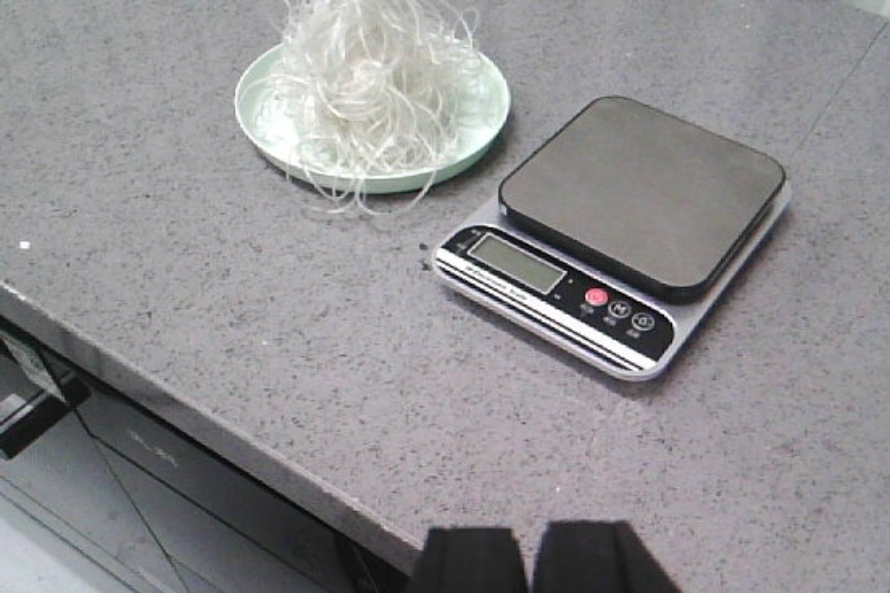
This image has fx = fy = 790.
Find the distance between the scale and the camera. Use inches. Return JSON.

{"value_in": 17.4}

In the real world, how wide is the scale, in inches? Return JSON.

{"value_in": 5.5}

